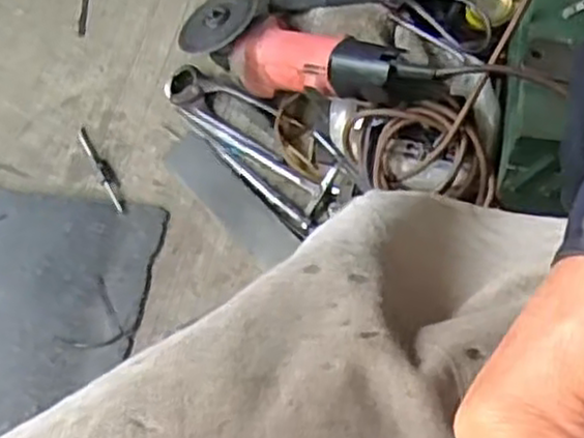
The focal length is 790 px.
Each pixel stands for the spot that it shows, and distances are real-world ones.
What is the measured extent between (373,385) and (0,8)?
72.5 centimetres

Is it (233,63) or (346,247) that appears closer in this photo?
(346,247)

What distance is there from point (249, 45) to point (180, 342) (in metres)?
0.469

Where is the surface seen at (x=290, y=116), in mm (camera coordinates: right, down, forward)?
(-2, -103, 785)

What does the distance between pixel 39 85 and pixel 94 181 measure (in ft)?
0.422

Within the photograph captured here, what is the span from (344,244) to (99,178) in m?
0.456

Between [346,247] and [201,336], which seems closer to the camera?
[201,336]

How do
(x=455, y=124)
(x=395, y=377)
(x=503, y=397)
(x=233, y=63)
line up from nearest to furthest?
(x=503, y=397)
(x=395, y=377)
(x=455, y=124)
(x=233, y=63)

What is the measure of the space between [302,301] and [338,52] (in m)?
0.400

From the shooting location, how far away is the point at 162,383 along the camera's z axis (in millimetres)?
295

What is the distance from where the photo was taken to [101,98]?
2.643 feet

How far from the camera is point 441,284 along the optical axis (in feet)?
1.312

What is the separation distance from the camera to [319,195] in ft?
2.479

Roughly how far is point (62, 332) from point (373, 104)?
1.152 ft

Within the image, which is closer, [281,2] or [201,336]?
[201,336]

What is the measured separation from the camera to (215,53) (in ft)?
2.530

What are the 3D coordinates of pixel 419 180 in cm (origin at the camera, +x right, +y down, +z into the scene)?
(11.5, -3.5, 71.7)

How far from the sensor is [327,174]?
76.2cm

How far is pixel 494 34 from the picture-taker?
74.4 centimetres

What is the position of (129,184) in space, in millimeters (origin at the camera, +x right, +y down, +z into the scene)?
(-162, -34, 779)

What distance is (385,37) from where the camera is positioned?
741 mm

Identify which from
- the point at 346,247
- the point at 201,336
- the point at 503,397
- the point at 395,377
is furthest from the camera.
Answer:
the point at 346,247

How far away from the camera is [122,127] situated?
797mm
